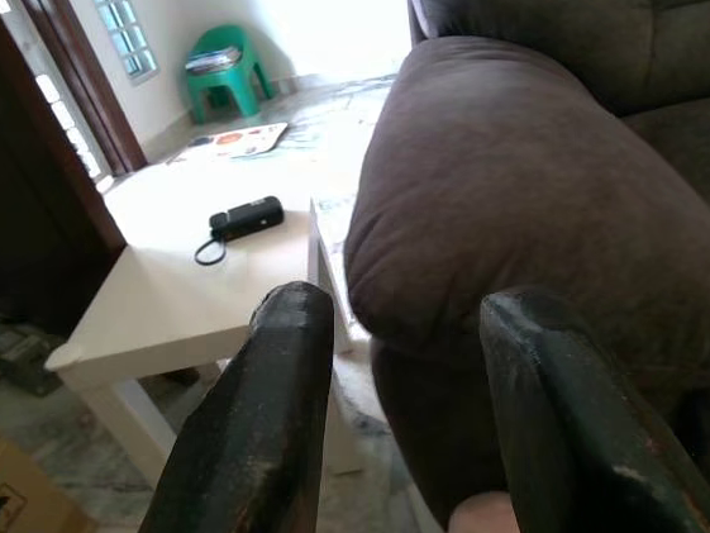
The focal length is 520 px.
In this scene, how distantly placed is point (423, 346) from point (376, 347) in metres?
0.081

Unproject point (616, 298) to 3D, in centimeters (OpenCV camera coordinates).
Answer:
(14.1, 1.7, 26.9)

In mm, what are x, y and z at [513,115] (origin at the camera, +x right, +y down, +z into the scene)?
(116, -111, 372)

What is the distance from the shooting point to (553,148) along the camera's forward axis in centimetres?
32.8

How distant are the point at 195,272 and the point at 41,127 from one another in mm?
336

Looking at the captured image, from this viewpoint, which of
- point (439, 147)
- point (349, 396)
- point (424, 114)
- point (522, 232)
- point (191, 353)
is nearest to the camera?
point (522, 232)

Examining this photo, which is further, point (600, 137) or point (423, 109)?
point (423, 109)

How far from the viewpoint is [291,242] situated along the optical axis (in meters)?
0.793

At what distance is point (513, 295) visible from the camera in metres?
0.091

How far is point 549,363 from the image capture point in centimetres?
6.7

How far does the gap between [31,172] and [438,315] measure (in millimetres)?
853

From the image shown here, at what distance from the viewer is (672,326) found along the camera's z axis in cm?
27.1

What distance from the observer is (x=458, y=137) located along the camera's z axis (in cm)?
35.1

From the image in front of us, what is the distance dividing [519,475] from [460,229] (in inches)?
8.34

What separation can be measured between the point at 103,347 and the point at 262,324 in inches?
26.84

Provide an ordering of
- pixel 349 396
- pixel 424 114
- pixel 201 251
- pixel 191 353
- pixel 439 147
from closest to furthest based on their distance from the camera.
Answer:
pixel 439 147, pixel 424 114, pixel 191 353, pixel 201 251, pixel 349 396

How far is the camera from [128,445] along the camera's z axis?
0.774m

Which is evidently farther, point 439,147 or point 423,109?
point 423,109

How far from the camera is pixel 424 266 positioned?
0.282 m

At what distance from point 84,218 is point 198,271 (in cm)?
25.8

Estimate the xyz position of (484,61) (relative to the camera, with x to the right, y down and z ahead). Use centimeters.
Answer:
(14.4, -22.9, 56.7)

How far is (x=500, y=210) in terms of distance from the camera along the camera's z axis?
0.283 meters

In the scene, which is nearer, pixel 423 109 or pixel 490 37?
pixel 423 109
